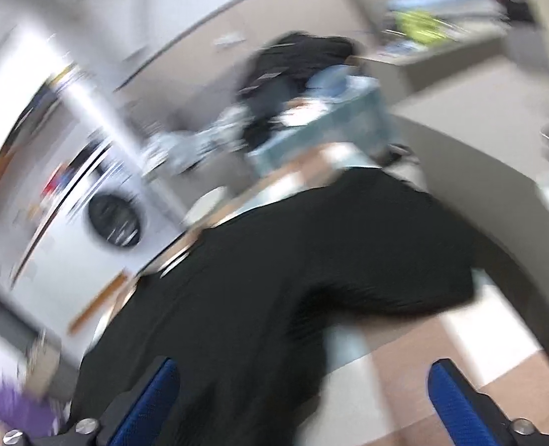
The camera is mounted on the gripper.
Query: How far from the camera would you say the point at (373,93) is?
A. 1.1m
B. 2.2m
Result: A.
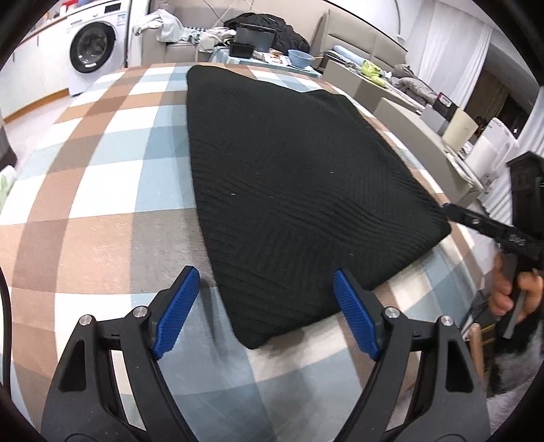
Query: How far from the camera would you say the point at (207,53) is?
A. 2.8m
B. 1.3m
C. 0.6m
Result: B.
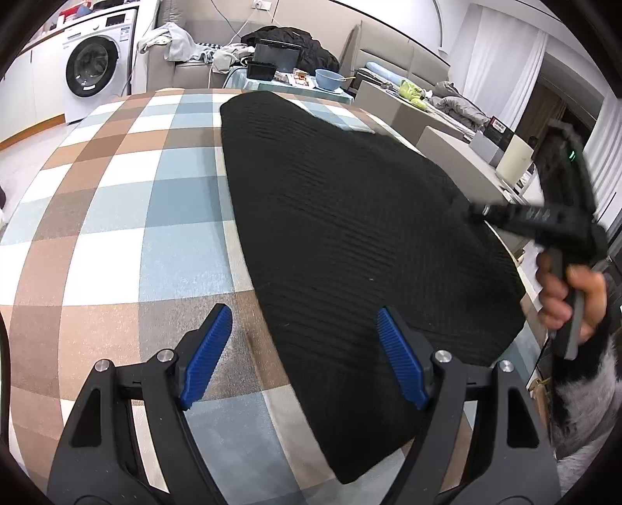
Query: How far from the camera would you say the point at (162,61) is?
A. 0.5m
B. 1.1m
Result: B.
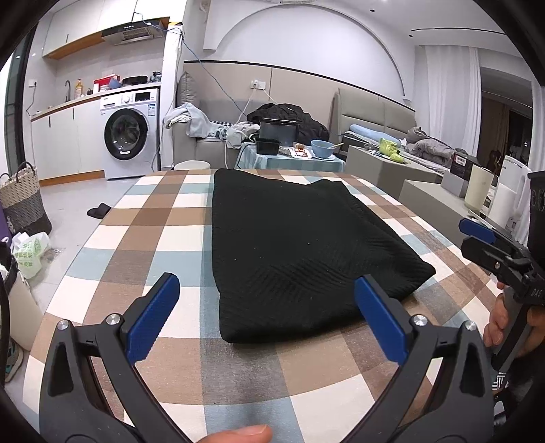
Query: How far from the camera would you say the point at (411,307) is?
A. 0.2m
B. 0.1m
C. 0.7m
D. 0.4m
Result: A.
